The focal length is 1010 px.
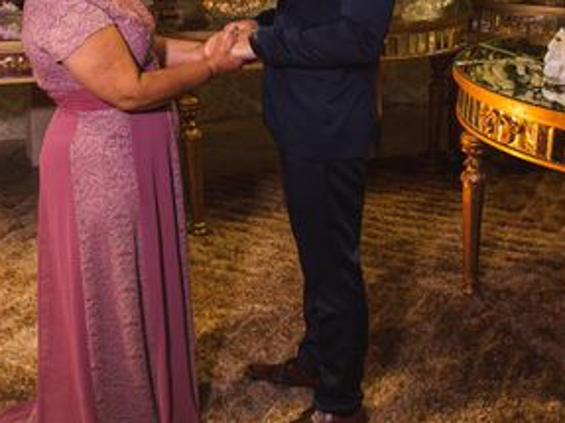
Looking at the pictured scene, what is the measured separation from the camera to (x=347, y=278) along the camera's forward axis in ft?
10.3

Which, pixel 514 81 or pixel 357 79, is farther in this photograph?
pixel 514 81

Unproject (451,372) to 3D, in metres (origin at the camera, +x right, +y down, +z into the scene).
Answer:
(0.62, 0.58, 3.82)

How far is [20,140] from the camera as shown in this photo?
6.49m

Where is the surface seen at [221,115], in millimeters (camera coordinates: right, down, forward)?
(-430, -679, 7084)

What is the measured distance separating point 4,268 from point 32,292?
1.00ft

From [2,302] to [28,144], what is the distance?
207 cm

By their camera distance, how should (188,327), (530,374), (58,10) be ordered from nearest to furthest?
(58,10) → (188,327) → (530,374)

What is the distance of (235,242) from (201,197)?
10.8 inches

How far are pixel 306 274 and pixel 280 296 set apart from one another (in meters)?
1.15

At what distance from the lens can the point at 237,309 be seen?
4253 millimetres

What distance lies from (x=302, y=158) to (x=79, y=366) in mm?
877

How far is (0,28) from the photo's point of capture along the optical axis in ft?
15.1

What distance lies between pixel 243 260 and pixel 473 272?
1044mm

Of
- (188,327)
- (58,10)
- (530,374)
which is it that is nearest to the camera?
(58,10)

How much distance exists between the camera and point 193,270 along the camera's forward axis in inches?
182

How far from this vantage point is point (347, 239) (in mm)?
3090

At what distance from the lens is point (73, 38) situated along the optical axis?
2584mm

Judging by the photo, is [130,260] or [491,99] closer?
[130,260]

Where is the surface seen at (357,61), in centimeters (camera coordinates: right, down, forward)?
(20, -41, 276)

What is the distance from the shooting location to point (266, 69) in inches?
121

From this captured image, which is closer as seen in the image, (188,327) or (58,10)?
(58,10)

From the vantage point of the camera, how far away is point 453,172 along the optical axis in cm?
608
